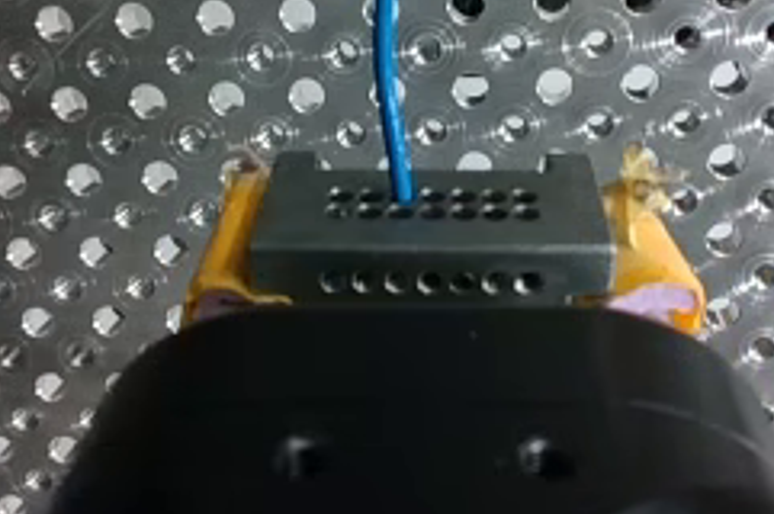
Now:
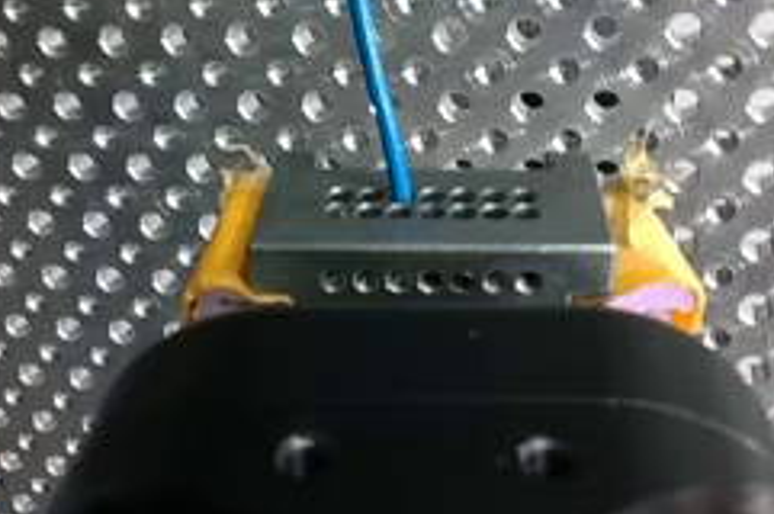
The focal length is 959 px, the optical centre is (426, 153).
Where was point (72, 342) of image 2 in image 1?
out of view
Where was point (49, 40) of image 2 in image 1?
out of view
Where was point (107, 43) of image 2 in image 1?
out of view
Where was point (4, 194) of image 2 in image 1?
out of view
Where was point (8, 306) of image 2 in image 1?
out of view
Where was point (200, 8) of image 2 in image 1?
out of view
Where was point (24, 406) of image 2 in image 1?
out of view
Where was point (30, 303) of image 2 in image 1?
out of view
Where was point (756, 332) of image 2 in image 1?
out of view
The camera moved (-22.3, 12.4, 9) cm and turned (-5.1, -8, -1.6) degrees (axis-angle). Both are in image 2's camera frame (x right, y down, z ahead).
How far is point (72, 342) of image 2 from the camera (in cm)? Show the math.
In image 1: out of view, so can't triangulate
Estimated depth ≈ 33.1 cm
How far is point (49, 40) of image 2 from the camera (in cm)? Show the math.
In image 1: out of view, so can't triangulate
Estimated depth ≈ 28.9 cm
